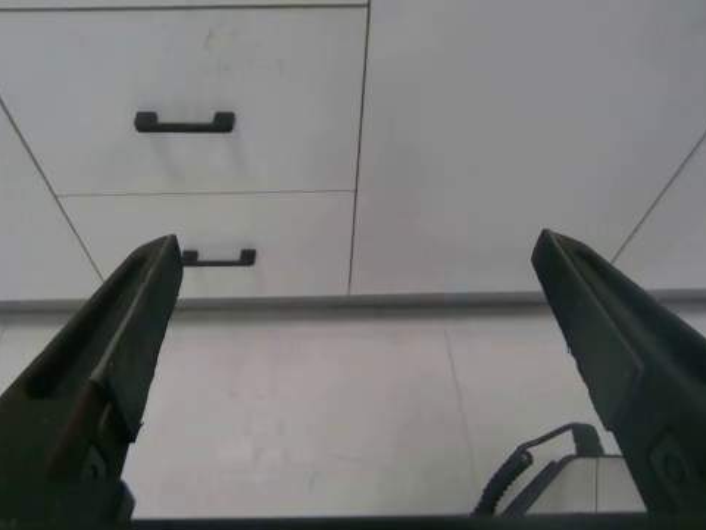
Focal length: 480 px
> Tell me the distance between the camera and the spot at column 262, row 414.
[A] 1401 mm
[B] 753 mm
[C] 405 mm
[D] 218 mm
B
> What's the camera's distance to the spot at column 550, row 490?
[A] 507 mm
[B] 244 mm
A
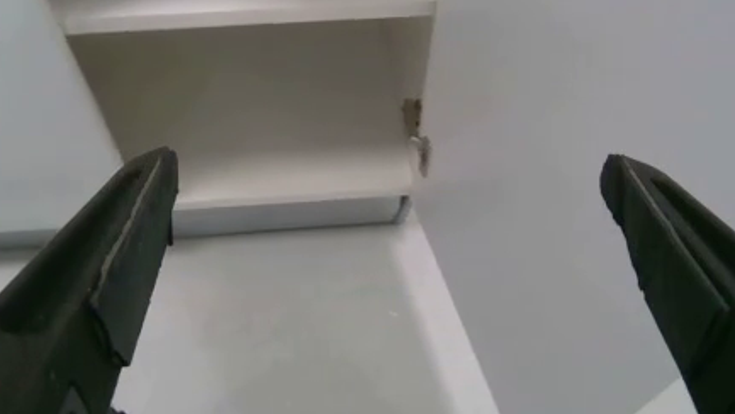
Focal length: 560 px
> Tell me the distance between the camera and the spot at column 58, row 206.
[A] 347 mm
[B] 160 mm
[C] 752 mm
C
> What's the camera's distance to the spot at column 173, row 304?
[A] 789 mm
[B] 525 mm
A
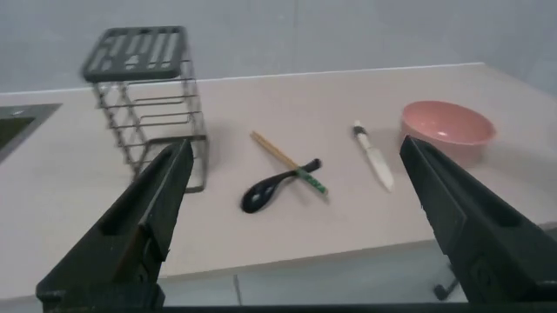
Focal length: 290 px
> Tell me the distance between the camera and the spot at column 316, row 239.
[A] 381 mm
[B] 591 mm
A
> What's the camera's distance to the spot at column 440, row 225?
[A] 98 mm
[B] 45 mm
A
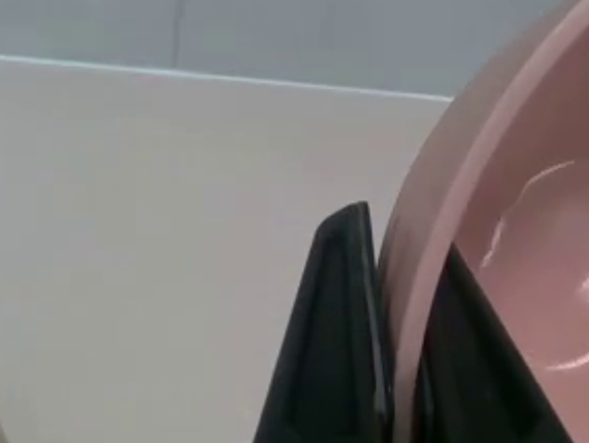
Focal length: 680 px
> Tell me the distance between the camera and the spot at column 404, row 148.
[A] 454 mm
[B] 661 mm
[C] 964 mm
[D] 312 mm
B
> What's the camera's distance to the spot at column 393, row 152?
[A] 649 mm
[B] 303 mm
A
